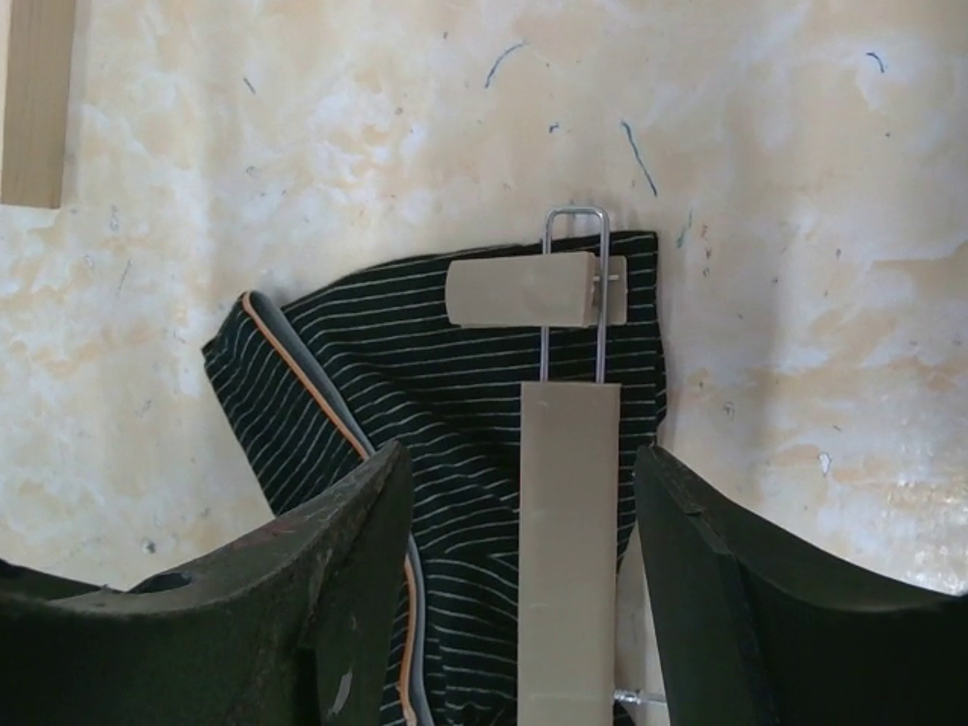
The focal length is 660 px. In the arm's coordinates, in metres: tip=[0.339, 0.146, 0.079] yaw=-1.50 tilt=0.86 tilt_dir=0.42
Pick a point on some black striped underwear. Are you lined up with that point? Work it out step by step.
Black striped underwear: pixel (424, 377)
Where the gripper would land if lowered straight down: (591, 426)
Offset right in the image ≈ -0.060 m
Offset up in the image ≈ 0.012 m
Image right, in the arm's axes = (cos(yaw), sin(yaw)) = (cos(-1.50), sin(-1.50)) = (0.071, -0.997)
Image up, in the arm's axes = (-sin(yaw), cos(yaw)) = (0.997, 0.071)
Move = offset right · image right + offset up · image up = -0.060 · (0.071, -0.997) + 0.012 · (0.997, 0.071) = (0.008, 0.061) m
New position = tip + move = (0.339, 0.146) + (0.008, 0.061) = (0.347, 0.207) m
Length of the move = √(0.008² + 0.061²) = 0.062 m
Lined up (within 0.02 m)? 0.062 ≥ 0.02, so no
